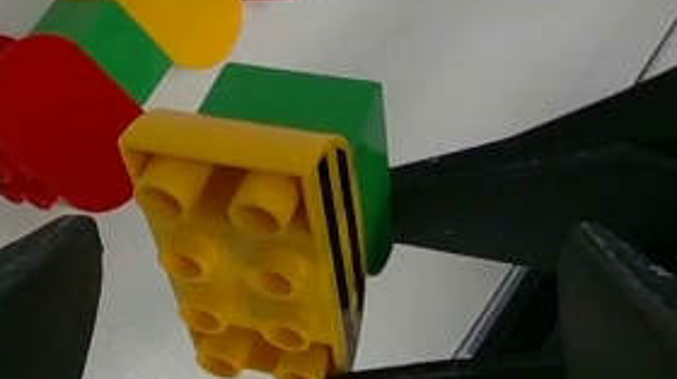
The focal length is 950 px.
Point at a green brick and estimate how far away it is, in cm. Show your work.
Pixel: (95, 22)
Edges: (54, 2), (162, 75)
Size in the image = √((162 - 54)² + (75 - 2)²) = 130 px
Actual size ≈ 4.1 cm
Distance = focal length × actual size / size in the image = 950 × 4.1 / 130 = 30.0 cm
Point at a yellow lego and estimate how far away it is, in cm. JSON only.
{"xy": [252, 208], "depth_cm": 14.4}
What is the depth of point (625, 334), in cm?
11.1
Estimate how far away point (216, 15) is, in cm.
31.6
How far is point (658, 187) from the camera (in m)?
0.194
